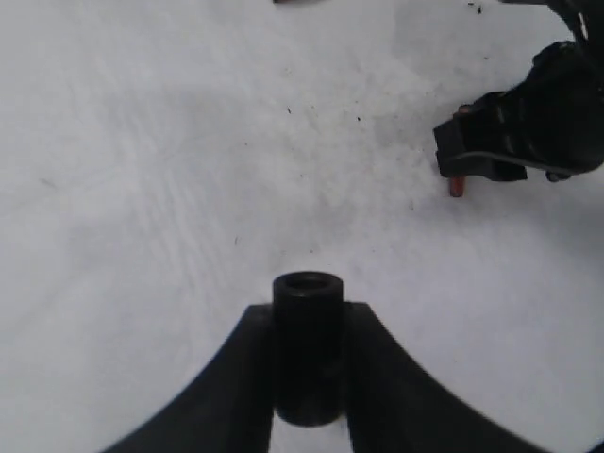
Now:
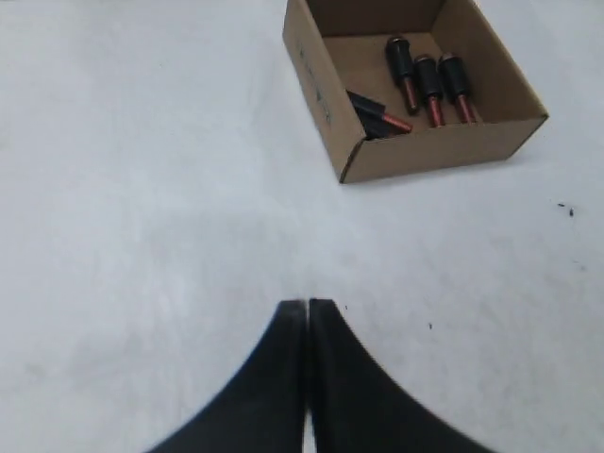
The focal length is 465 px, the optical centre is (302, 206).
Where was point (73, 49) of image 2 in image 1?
out of view
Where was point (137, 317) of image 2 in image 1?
[110, 141]
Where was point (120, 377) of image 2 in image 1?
[108, 185]
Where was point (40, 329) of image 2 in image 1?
[32, 157]
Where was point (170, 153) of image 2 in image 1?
out of view
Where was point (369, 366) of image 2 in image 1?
on the gripper
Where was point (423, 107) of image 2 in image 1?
out of view
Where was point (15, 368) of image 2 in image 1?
[21, 187]
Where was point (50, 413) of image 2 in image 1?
[60, 215]
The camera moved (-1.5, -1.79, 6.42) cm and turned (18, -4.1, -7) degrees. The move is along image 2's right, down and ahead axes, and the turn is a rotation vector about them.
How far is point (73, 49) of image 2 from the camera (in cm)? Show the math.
In image 1: out of view, so can't triangulate
Depth by eye ≈ 34.5 cm
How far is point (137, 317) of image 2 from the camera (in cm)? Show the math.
In image 1: (110, 141)
Lens distortion: small
With the camera's turn undone = (110, 141) rotated by (-18, 4.1, 7) degrees = (148, 267)
Shift in y = 267 - 317 = -50 px
Pixels from centre = 267 - 206 = 61 px
Depth = (focal length × move down - pixels from centre × move ahead) / shift = (465 × (-1.79) - 61 × 6.42) / (-50) = (-832.35 - 391.62) / (-50) = -1223.97 / (-50) = 24.5 cm
